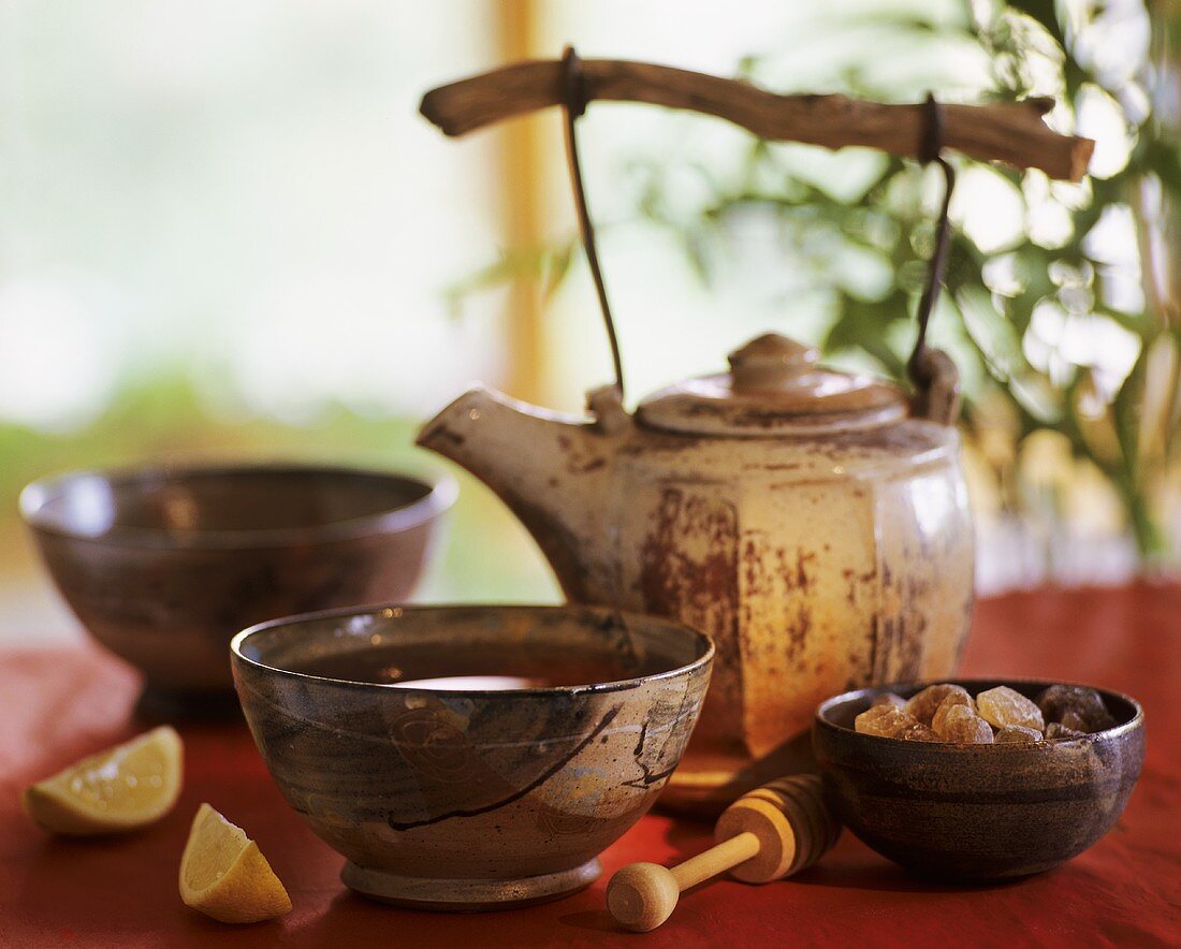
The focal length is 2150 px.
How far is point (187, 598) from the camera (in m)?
0.777
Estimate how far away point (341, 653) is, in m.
0.671
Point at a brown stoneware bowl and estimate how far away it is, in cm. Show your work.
Position in the image: (471, 740)
Edge pixels: (256, 740), (687, 736)
Span in the image = √((687 - 256)² + (740 - 736)²) = 431 px
Physical span ≈ 12.2 cm
Distance = focal length · physical span / span in the image = 2150 · 12.2 / 431 = 60.9 cm
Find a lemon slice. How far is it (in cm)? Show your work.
Position in the image: (111, 787)
Edge pixels: (32, 818), (179, 761)
Span in the image = √((179 - 32)² + (818 - 761)²) = 158 px
Physical span ≈ 5.1 cm
Distance = focal length · physical span / span in the image = 2150 · 5.1 / 158 = 69.4 cm
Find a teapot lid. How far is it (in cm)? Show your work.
Position in the image: (772, 396)
Edge pixels: (640, 404), (900, 392)
Span in the image = √((900 - 640)² + (404 - 392)²) = 260 px
Physical span ≈ 8.6 cm
Distance = focal length · physical span / span in the image = 2150 · 8.6 / 260 = 71.1 cm
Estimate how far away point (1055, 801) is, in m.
0.617
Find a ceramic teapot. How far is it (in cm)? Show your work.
Position in the image: (755, 450)
Edge pixels: (713, 78), (784, 769)
Span in the image = √((784 - 713)² + (769 - 78)²) = 695 px
Physical span ≈ 22.7 cm
Distance = focal length · physical span / span in the image = 2150 · 22.7 / 695 = 70.2 cm
